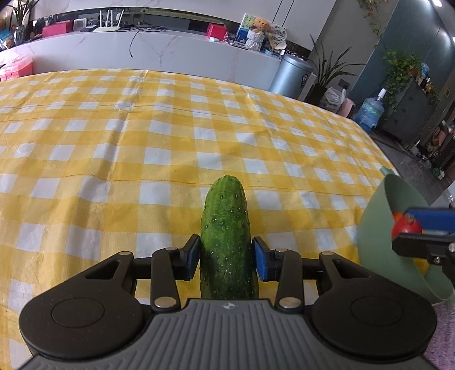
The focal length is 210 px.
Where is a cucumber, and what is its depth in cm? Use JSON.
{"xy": [228, 269], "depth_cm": 12.1}
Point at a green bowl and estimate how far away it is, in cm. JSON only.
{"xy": [394, 195], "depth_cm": 25.5}
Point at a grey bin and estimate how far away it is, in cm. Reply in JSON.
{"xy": [294, 71], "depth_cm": 131.4}
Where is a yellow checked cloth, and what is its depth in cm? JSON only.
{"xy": [111, 161], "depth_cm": 20.6}
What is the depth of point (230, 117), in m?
0.338
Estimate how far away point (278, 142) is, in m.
0.331
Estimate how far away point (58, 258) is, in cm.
12.3
